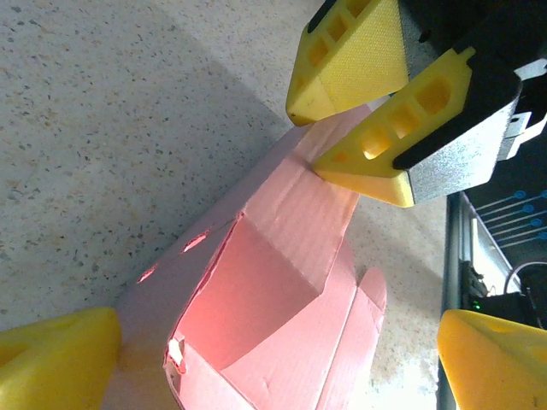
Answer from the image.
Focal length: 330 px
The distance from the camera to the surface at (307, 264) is 11 centimetres.
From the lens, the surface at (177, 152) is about 22 centimetres away.
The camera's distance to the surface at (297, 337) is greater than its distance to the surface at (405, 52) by 9 centimetres.
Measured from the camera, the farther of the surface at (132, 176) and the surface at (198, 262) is the surface at (132, 176).
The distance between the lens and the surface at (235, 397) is 18 centimetres.
